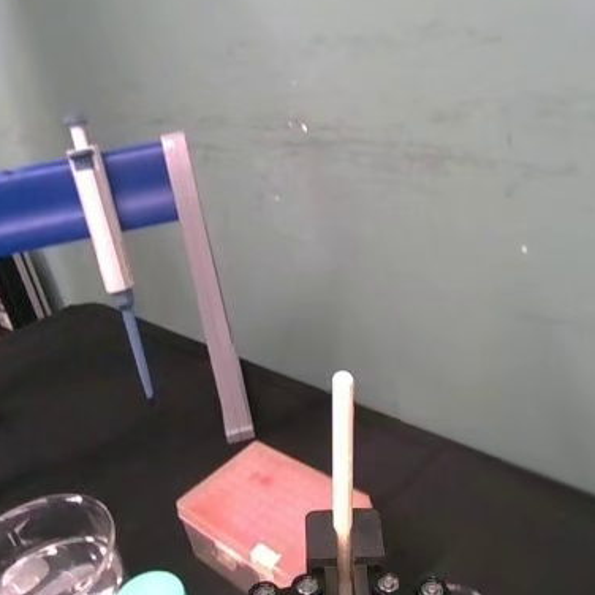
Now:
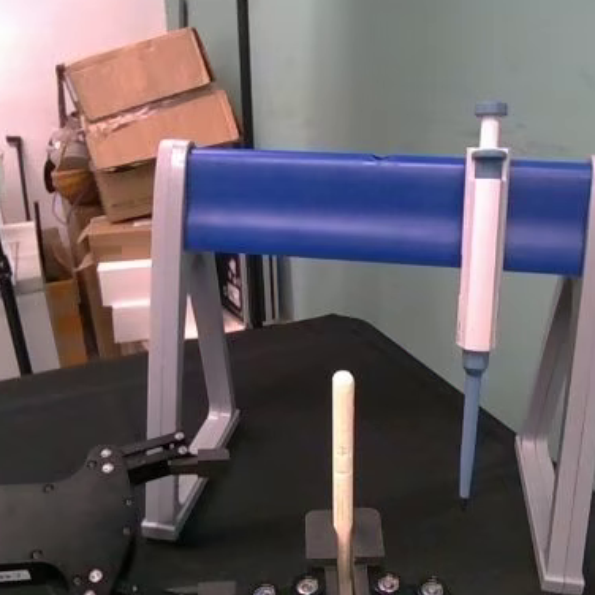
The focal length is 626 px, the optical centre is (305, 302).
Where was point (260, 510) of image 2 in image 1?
[17, 468]
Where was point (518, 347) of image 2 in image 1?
[244, 288]
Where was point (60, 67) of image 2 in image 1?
out of view
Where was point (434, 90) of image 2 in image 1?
[115, 90]
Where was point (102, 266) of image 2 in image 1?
out of view
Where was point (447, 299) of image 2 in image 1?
[184, 266]
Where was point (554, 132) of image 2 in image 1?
[211, 107]
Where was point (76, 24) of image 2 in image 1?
out of view
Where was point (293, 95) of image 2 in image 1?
[0, 115]
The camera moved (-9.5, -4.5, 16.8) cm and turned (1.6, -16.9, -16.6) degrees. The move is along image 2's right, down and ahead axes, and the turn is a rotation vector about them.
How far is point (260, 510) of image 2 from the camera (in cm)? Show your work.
Same point in image 1: (17, 468)
Lens distortion: small
Without the rotation = (17, 468) rotated by (-1.6, 16.9, 16.6) degrees = (182, 414)
Parallax in y = 414 - 510 = -96 px
Pixels from centre = 414 - 302 = 112 px
Depth = (focal length × move down - pixels from centre × move ahead) / parallax = (626 × (-4.5) - 112 × 16.8) / (-96) = (-2817 - 1881.6) / (-96) = -4698.6 / (-96) = 48.9 cm
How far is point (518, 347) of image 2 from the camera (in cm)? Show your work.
Same point in image 1: (244, 288)
Lens distortion: small
Without the rotation = (244, 288) rotated by (-1.6, 16.9, 16.6) degrees = (432, 315)
Parallax in x = 432 - 518 = -86 px
Pixels from centre = 432 - 305 = 127 px
Depth = (focal length × move right - pixels from centre × move ahead) / parallax = (626 × (-9.5) - 127 × 16.8) / (-86) = (-5947 - 2133.6) / (-86) = -8080.6 / (-86) = 94.0 cm
